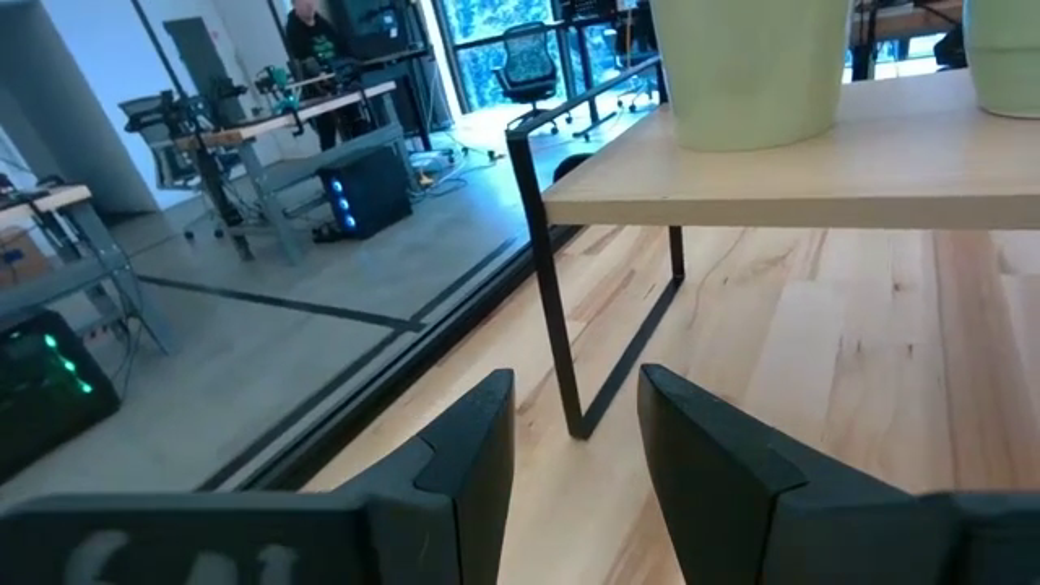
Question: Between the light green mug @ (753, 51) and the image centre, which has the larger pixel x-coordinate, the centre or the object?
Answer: the object

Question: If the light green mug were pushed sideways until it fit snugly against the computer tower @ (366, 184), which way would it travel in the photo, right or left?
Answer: left

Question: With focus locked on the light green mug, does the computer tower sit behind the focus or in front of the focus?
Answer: behind the focus

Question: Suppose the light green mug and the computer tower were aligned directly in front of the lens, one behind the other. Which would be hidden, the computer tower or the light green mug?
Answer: the computer tower

